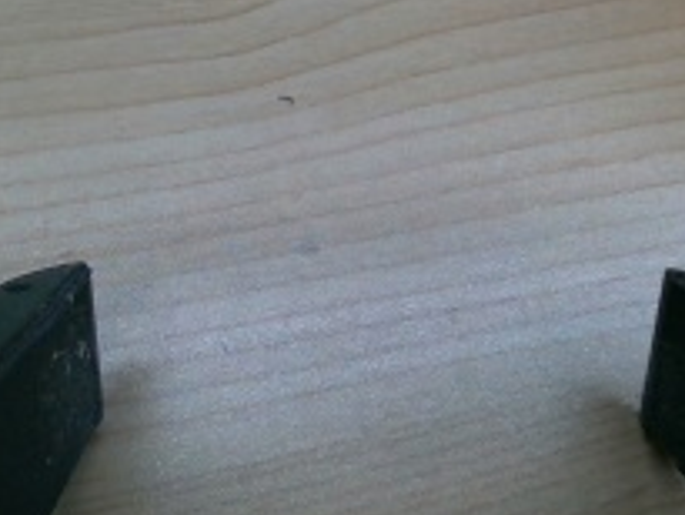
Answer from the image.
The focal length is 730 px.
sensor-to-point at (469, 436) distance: 10.2 centimetres
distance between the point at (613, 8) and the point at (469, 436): 9.3 centimetres
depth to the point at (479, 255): 11.6 centimetres
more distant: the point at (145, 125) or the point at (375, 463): the point at (145, 125)
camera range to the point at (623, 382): 10.7 centimetres
